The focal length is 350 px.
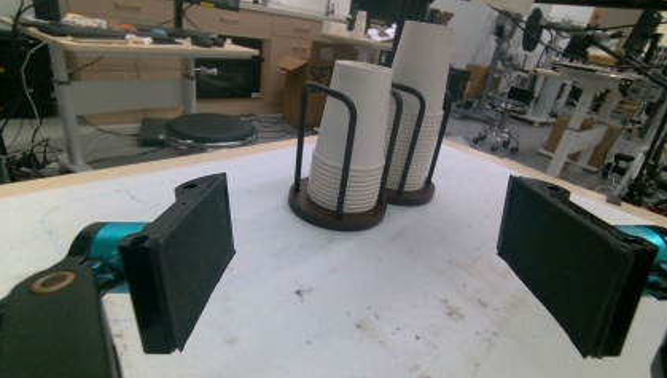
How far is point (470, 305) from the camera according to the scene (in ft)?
0.887

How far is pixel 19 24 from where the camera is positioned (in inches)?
50.00

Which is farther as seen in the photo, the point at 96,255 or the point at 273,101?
the point at 273,101

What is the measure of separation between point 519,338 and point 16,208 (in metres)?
0.422

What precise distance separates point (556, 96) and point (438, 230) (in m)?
4.236

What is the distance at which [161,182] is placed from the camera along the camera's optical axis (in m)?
0.379

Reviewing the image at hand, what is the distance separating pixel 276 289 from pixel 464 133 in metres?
3.321

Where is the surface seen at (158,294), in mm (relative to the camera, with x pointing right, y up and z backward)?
(-34, -20, -66)

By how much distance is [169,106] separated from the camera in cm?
188.7

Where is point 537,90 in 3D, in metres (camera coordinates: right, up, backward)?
(2.218, 1.075, -3.737)

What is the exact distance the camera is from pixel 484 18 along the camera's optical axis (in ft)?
13.226

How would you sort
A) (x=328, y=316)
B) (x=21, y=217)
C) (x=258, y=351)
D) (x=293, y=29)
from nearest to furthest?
(x=258, y=351), (x=328, y=316), (x=21, y=217), (x=293, y=29)

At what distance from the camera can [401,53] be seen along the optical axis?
375 millimetres

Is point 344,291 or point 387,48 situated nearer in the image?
point 344,291

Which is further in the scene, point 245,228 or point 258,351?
point 245,228

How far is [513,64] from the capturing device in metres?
3.534

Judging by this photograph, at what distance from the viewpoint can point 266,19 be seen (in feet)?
8.674

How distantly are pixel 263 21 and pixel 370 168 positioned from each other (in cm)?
267.4

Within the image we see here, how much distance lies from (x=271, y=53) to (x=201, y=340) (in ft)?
9.396

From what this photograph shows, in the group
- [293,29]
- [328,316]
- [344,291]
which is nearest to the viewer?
[328,316]

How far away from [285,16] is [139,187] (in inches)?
107.82

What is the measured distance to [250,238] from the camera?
1.015 feet

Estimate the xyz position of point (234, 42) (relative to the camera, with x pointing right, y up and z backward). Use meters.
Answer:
(-0.732, 1.085, -2.558)
